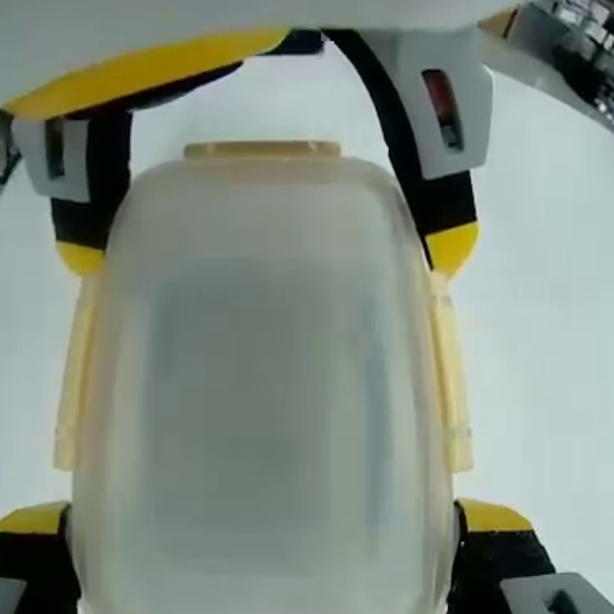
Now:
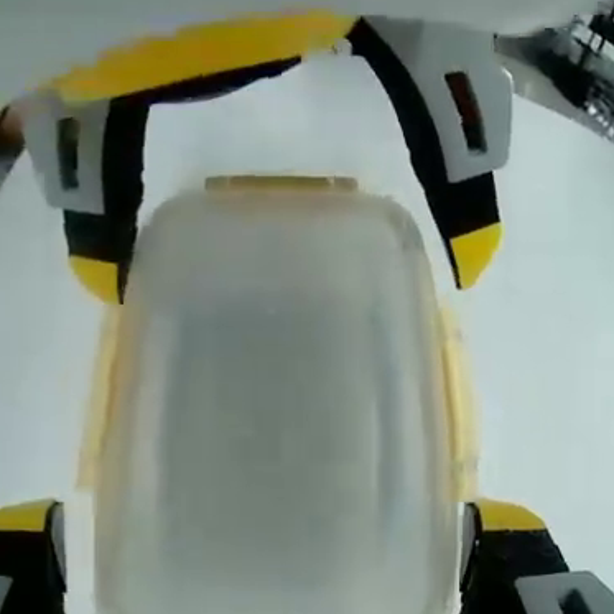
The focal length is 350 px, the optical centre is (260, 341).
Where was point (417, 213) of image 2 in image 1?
hidden
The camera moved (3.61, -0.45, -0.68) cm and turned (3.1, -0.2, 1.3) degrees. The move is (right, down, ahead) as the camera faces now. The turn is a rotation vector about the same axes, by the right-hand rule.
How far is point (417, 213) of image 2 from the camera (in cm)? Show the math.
Same point in image 1: hidden, so can't triangulate
Depth by eye ≈ 22.0 cm
